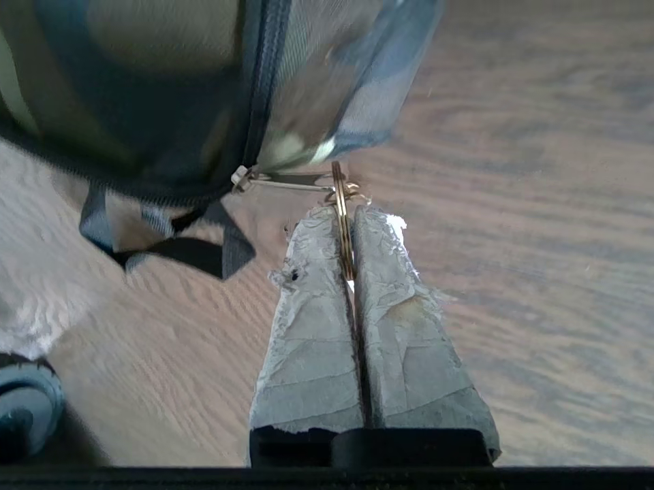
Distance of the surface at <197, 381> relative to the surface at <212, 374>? 2.4cm
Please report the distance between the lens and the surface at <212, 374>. 40.4cm
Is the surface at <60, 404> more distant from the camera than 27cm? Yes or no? yes
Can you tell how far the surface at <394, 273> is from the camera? 9.7cm
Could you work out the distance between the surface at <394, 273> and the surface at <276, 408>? 4.0cm
